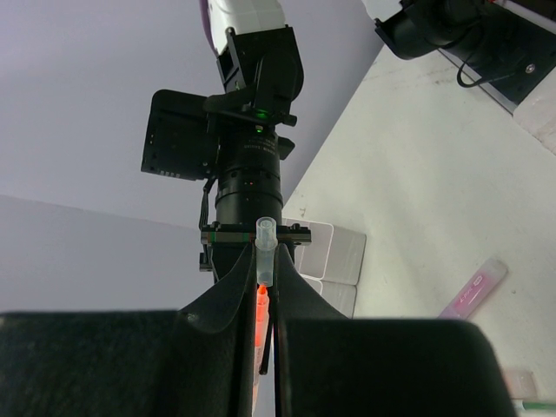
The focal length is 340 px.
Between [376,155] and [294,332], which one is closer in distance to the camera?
[294,332]

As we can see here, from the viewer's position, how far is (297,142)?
852 millimetres

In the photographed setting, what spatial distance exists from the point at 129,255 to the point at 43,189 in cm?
27.8

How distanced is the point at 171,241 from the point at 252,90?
30.73 inches

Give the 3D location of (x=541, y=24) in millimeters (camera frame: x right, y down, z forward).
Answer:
(281, -202, 365)

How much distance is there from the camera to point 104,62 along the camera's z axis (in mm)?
667

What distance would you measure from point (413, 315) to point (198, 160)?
1.163 feet

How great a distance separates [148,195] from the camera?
3.033ft

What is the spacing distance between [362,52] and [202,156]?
561 millimetres

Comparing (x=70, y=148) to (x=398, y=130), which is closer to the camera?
(x=398, y=130)

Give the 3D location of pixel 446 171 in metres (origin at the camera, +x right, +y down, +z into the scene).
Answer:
(0.222, -0.054, 0.458)

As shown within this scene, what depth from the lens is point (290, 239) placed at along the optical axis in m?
0.246

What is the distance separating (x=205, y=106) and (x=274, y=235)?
18.5cm

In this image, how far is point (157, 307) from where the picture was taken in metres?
0.823

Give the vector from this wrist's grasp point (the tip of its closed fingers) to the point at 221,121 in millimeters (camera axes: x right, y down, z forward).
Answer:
(-44, -101, 141)

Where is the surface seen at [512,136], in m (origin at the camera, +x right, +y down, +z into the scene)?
(0.261, -0.084, 0.381)

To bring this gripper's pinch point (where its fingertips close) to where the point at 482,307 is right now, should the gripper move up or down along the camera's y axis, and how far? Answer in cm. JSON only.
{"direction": "down", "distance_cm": 8.3}

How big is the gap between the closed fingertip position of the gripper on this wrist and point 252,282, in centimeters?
4.6

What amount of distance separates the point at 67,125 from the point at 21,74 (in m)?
0.123

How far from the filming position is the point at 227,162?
0.945 feet

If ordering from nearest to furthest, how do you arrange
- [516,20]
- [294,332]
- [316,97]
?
[294,332]
[516,20]
[316,97]

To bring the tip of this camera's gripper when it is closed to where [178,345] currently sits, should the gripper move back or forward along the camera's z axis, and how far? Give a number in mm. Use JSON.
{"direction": "back", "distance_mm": 108}

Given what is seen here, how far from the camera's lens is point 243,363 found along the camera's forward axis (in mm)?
78

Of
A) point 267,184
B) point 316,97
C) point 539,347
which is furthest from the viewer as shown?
point 316,97

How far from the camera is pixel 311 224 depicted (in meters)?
0.595

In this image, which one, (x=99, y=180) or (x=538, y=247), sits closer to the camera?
(x=538, y=247)

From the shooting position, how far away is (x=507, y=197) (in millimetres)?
372
